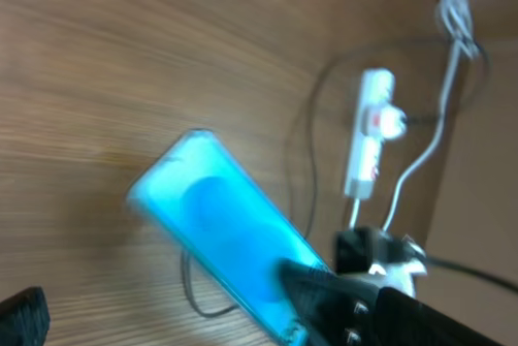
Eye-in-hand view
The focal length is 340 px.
Question: If we only count the gripper's forward direction, how far is the phone at (195, 192) from the fingertips? Use centimeters. Leave out the unit.
Answer: 11.3

Question: teleop check: sideways distance from claw to the phone at (195, 192)? Use centimeters. Leave out the unit. Count left as positive.
Answer: 1.1

